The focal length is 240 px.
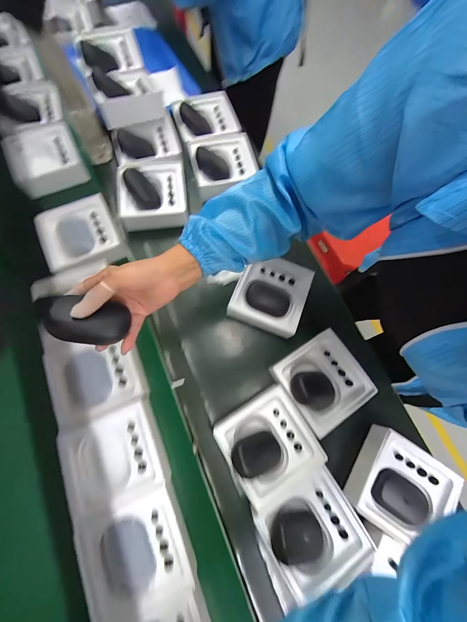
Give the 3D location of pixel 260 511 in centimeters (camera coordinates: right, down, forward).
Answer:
(4.0, 29.9, 35.0)

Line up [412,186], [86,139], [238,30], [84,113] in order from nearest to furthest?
[412,186] < [84,113] < [86,139] < [238,30]

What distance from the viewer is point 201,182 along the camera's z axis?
0.530 metres

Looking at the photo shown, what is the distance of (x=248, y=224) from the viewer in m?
0.314

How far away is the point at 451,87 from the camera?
13.8cm

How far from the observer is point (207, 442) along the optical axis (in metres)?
0.430

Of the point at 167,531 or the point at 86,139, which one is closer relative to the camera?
the point at 167,531

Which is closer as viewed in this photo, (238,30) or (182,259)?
(182,259)

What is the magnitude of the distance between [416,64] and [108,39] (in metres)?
0.807

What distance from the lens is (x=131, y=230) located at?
0.518 metres

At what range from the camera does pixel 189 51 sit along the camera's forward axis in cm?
81.1

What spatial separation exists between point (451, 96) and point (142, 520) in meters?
0.558

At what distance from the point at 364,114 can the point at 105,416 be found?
505 mm

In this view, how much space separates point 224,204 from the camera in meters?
0.324

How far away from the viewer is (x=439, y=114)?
0.145 meters

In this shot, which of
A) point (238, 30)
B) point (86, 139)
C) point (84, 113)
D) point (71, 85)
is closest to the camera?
point (71, 85)

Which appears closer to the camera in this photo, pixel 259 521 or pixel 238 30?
pixel 259 521

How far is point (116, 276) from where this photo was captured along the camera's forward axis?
10.74 inches

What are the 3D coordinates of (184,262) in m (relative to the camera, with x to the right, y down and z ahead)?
(-0.063, -0.063, 0.302)

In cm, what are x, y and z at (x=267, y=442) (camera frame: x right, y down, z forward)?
(5.6, 21.8, 39.0)

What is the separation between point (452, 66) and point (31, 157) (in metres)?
0.764

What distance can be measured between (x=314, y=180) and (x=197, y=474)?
2.054ft
